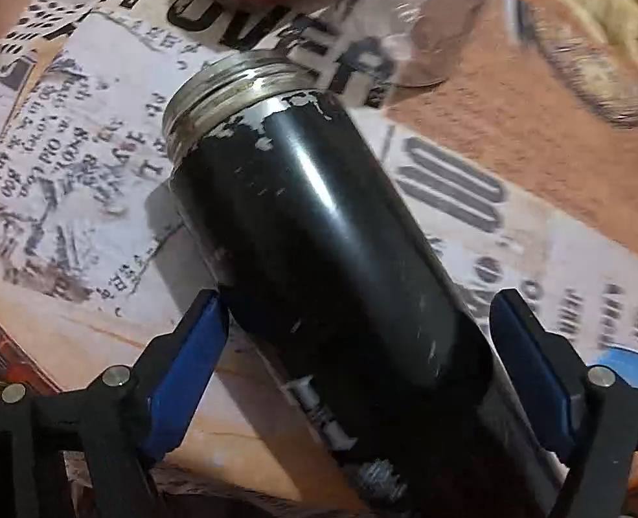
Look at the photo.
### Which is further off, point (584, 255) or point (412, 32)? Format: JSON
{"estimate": "point (584, 255)"}

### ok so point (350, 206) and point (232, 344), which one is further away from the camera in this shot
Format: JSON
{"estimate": "point (232, 344)"}

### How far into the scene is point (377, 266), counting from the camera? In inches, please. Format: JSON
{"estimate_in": 3.9}

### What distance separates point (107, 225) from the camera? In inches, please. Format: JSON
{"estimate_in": 5.6}

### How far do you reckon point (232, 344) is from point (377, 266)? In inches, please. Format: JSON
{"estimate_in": 2.9}

